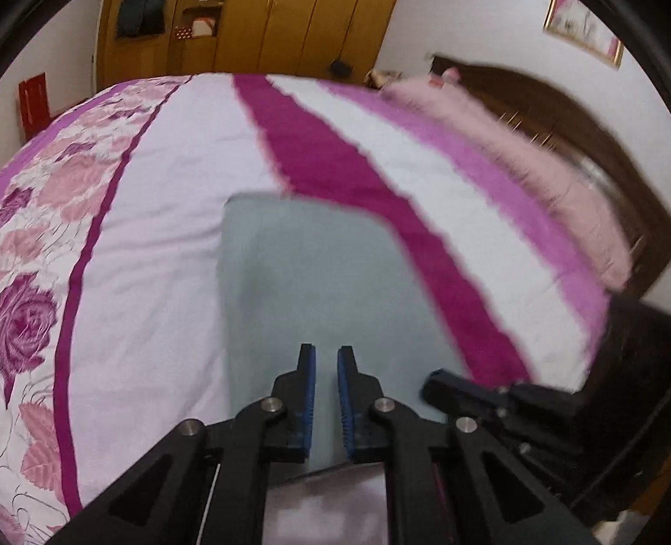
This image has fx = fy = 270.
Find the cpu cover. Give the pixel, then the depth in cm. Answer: This photo doesn't show any cpu cover.
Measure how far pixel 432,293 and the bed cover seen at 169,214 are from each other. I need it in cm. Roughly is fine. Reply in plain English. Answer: As the crow flies, pixel 432,293 to the bed cover seen at 169,214 is 27 cm.
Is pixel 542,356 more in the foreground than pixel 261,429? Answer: no
